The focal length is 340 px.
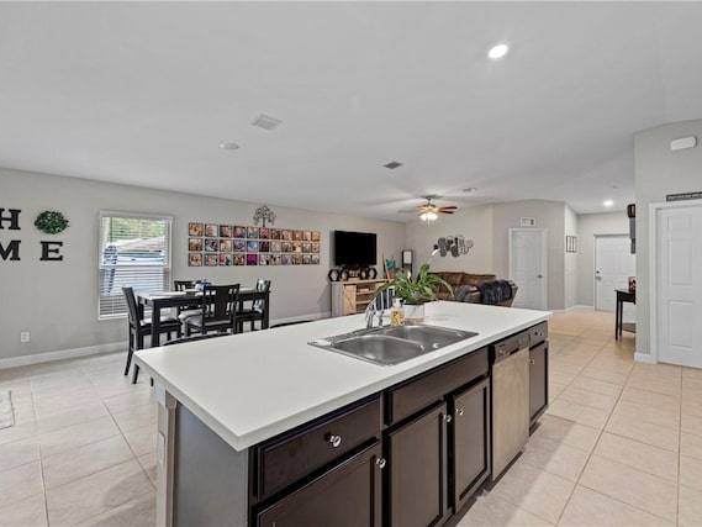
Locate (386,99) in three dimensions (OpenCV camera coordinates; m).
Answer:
(0.30, -1.34, 2.78)

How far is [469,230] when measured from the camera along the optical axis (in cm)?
847

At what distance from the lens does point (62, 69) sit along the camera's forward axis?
7.56ft

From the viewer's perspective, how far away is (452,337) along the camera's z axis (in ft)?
5.73

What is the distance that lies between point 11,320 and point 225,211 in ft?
10.3

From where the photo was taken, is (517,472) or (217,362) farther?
(517,472)

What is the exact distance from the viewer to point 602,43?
2.15 meters

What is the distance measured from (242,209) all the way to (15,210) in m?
3.01

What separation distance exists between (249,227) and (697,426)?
645 cm

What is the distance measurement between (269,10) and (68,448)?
10.0ft

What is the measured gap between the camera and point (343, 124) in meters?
3.24

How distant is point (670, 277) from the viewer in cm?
371

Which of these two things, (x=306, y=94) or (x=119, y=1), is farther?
(x=306, y=94)

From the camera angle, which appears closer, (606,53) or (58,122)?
(606,53)

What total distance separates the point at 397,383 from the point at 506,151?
150 inches

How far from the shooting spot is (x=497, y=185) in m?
5.93

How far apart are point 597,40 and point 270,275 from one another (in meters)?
6.02

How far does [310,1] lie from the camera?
1.78m

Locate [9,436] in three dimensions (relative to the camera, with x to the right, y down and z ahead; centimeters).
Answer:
(-247, 125, 259)

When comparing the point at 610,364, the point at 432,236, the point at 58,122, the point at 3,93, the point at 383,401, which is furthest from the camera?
the point at 432,236

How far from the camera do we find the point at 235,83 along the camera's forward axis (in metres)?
2.52

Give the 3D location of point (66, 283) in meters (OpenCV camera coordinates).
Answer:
(-3.77, 0.26, 4.71)

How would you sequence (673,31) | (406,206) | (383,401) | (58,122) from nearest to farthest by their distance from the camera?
(383,401) → (673,31) → (58,122) → (406,206)
